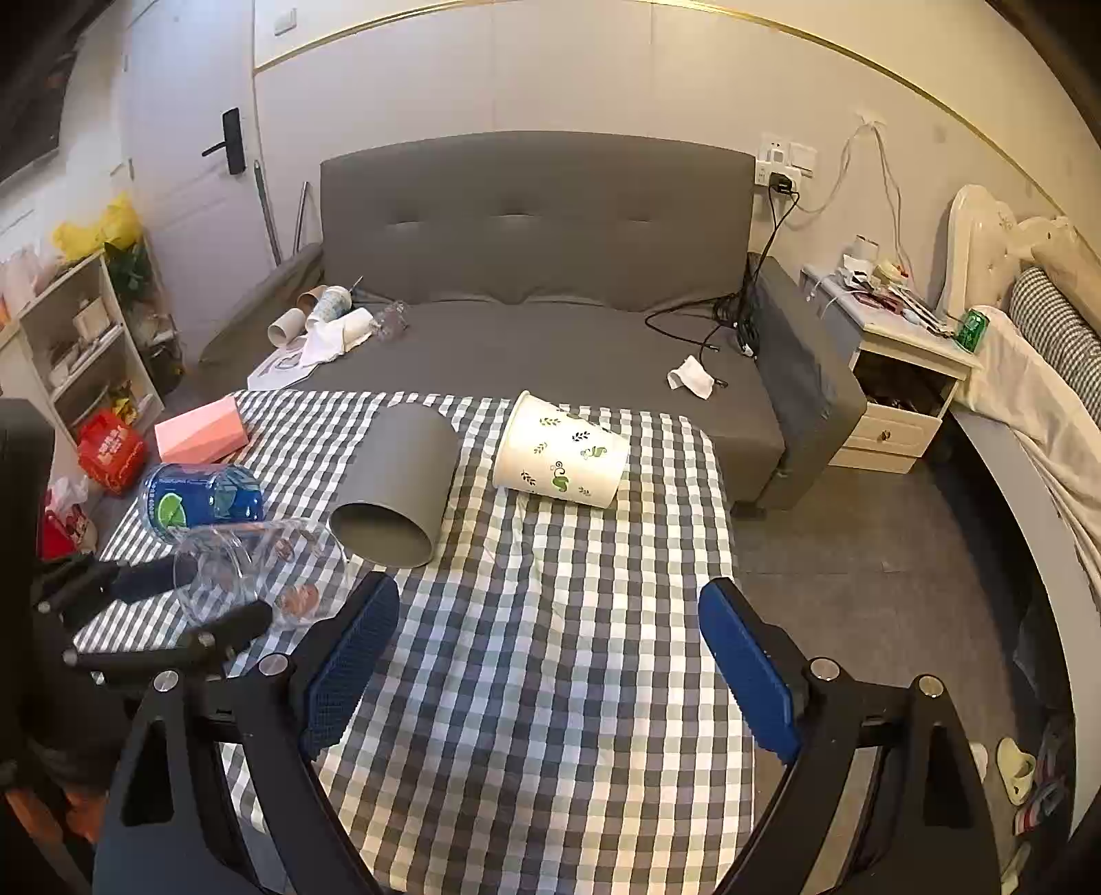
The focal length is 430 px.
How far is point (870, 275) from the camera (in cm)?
81.8
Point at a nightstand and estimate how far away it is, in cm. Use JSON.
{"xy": [907, 371], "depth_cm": 93.1}
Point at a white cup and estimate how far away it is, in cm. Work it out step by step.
Pixel: (548, 451)
Edge pixels: (502, 435), (619, 482)
Apparent size = sqrt((619 - 502)^2 + (482 - 435)^2) = 126 px
Actual size ≈ 8.2 cm
Distance from the camera = focal length * actual size / apparent size = 430 * 8.2 / 126 = 28.0 cm
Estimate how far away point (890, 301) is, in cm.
78.4
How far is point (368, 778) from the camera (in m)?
0.17
